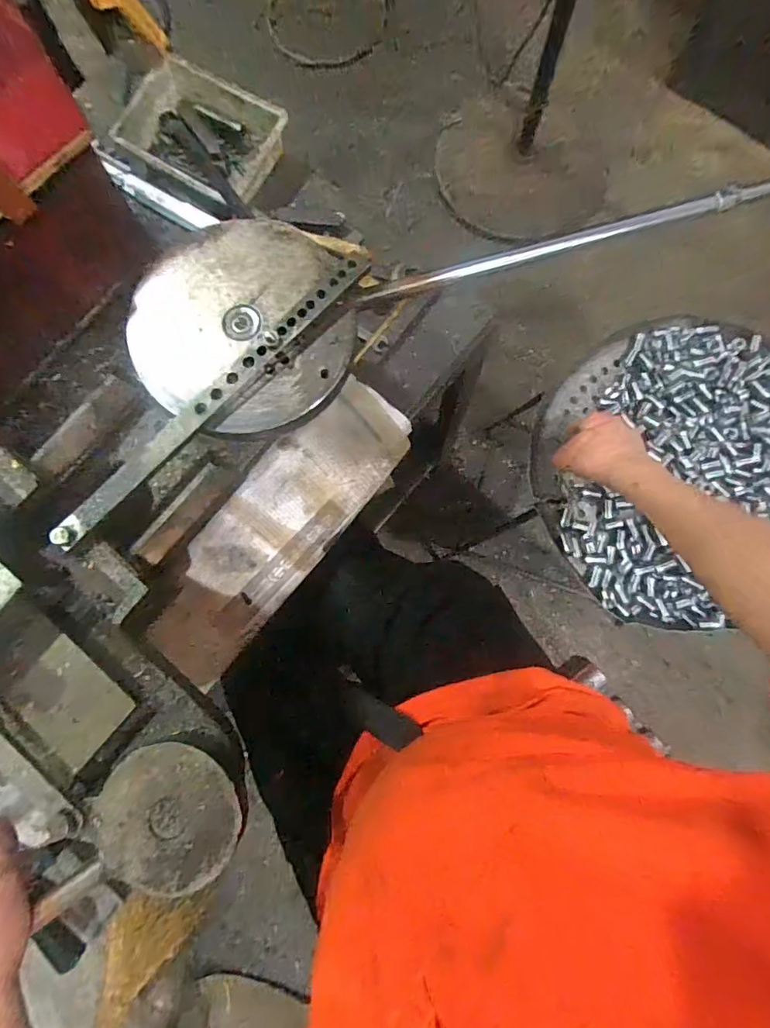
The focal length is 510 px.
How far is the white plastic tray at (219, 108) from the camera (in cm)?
59.4
